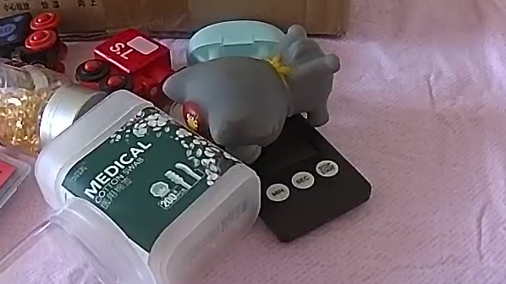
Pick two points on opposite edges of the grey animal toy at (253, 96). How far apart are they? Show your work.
Actual size ~ 7.6 cm
Endpoints: (191, 128), (333, 55)
Apparent size = sqrt((333 - 191)**2 + (128 - 55)**2) = 160 px
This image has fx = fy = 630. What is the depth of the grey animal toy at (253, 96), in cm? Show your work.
Distance = focal length * actual size / apparent size = 630 * 7.6 / 160 = 29.9 cm
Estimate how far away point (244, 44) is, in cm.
34.6
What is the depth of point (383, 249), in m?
0.285
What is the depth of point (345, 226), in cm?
29.4
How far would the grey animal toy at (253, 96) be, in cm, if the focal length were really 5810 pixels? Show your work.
Distance = focal length * actual size / apparent size = 5810 * 7.6 / 160 = 276.0 cm
